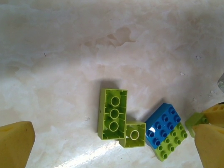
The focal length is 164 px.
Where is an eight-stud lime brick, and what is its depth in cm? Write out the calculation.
Pixel: (171, 141)
Edges: (156, 156), (184, 129)
Apparent size = √((184 - 156)² + (156 - 129)²) = 39 px
Actual size ≈ 6.4 cm
Distance = focal length · actual size / apparent size = 164 · 6.4 / 39 = 26.9 cm
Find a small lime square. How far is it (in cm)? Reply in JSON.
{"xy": [133, 135], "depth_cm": 22.4}
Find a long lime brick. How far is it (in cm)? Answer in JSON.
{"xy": [112, 113], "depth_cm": 21.8}
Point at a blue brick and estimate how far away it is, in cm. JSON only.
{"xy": [163, 125], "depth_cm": 24.1}
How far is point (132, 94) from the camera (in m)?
0.247
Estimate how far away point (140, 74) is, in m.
0.254
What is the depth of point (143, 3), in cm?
26.5
